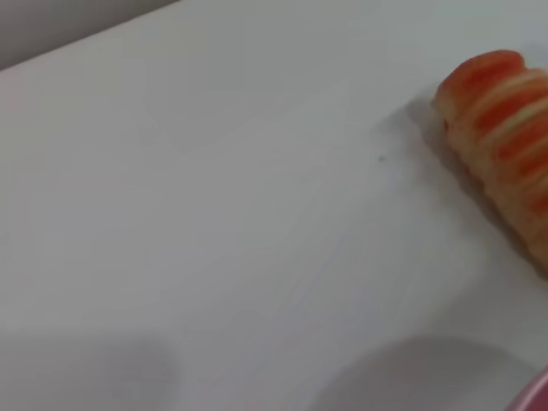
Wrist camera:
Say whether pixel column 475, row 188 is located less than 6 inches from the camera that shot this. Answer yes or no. no
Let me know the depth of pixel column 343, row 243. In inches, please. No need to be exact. 12 inches
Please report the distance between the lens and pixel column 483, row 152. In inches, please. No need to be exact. 13 inches
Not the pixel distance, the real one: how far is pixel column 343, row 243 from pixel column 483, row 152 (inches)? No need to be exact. 3 inches
